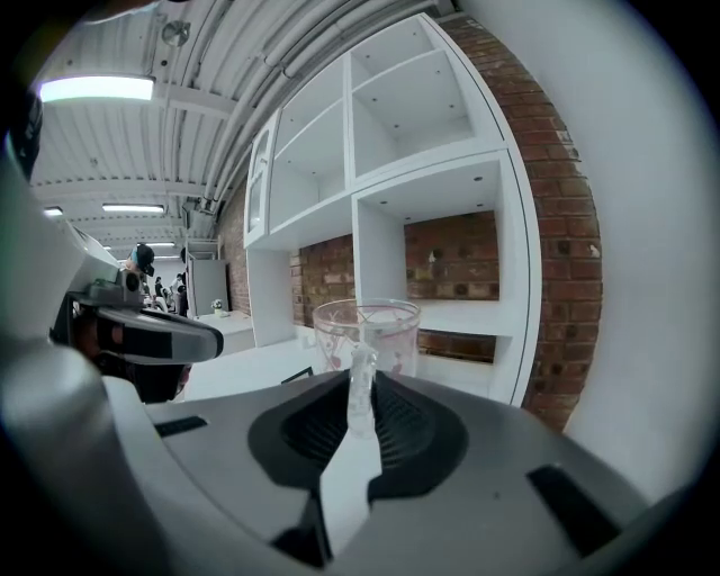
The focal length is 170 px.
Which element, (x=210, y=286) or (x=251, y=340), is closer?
(x=251, y=340)

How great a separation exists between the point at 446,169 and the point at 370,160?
8.68 inches

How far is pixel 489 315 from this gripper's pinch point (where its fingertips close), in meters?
0.27

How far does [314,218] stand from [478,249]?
494 mm

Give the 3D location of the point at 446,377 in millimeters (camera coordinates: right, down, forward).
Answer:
(253, 275, 452)

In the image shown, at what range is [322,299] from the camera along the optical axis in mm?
898

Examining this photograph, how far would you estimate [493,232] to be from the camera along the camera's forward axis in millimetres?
413

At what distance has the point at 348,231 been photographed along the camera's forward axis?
0.62 meters

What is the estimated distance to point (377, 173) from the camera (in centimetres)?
28.6

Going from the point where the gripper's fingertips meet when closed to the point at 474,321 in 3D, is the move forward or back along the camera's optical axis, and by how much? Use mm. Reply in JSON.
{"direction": "forward", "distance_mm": 125}

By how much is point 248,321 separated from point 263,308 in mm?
942

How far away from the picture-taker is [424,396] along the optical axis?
0.223ft

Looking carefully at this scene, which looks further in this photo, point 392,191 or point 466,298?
point 466,298

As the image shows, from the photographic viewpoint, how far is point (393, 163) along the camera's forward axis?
0.868ft

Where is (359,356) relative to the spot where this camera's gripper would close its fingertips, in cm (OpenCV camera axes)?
(0.5, -0.7, 0.3)

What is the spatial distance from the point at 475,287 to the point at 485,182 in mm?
320

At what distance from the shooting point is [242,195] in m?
1.84

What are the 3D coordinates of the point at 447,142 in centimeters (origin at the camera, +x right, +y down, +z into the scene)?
(25.4, -43.7, 38.8)

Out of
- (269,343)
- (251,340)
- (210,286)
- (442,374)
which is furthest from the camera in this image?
(210,286)

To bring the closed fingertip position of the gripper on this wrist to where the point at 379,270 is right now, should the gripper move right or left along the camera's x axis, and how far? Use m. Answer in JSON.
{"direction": "right", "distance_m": 0.046}

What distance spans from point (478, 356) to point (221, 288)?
10.503 ft

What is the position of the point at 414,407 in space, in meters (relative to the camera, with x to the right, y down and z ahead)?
(0.023, 0.054, 0.064)

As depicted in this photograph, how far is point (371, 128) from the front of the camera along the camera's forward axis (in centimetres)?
36.5

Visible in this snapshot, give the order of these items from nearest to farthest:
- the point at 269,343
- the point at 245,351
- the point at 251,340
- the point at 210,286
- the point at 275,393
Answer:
the point at 275,393 → the point at 245,351 → the point at 269,343 → the point at 251,340 → the point at 210,286

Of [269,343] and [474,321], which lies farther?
[269,343]

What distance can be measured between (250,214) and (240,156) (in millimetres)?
1692

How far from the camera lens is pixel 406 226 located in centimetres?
57.8
